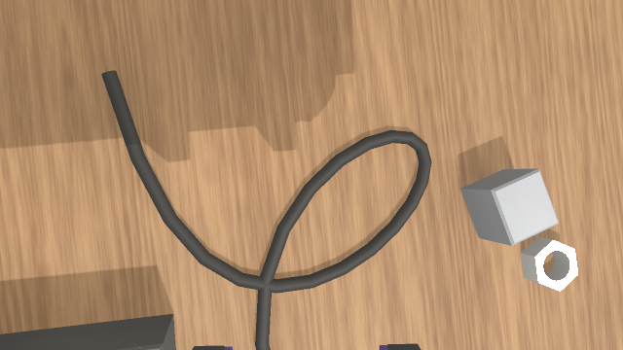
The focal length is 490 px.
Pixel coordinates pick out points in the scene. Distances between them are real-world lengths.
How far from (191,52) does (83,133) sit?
51 millimetres

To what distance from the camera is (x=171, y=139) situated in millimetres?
187

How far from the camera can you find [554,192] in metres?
0.22

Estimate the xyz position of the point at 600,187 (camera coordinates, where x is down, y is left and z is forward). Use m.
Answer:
(0.006, -0.131, 0.221)

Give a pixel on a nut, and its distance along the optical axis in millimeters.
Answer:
(560, 266), 212 millimeters

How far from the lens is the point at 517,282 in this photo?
8.40 inches

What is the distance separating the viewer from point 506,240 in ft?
0.61

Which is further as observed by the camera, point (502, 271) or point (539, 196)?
point (502, 271)

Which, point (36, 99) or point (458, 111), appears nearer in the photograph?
point (36, 99)

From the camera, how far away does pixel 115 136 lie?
0.18m

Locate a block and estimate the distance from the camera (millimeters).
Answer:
(510,205), 184 millimeters

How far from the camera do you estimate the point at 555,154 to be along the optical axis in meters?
0.22

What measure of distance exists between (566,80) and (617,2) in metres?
0.05

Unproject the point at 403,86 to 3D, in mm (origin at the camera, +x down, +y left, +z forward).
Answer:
(-37, -39, 204)

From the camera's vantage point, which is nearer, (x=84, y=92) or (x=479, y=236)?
(x=84, y=92)

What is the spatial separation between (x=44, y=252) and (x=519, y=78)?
20.6 cm

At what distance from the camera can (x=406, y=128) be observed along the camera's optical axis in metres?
0.20

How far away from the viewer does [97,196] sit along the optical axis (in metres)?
0.18
